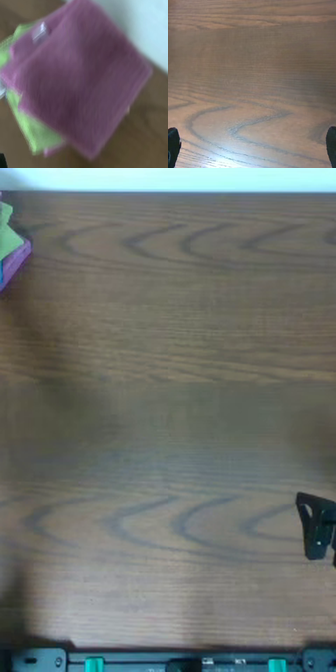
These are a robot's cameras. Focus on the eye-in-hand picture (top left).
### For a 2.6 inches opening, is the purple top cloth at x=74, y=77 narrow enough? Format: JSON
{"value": false}

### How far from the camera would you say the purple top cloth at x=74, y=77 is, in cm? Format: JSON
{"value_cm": 25.2}

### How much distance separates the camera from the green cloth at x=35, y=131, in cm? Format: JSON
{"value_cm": 26.9}

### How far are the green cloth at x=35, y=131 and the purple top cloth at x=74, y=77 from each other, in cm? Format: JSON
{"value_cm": 8.5}

